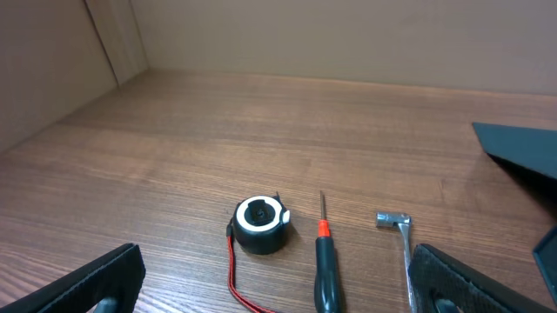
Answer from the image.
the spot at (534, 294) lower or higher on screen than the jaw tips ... lower
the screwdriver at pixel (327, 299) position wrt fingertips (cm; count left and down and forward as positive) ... (-3.8, 12.2, 7.6)
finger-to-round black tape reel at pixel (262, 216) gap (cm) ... 18.0
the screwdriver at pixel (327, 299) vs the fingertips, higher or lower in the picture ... lower
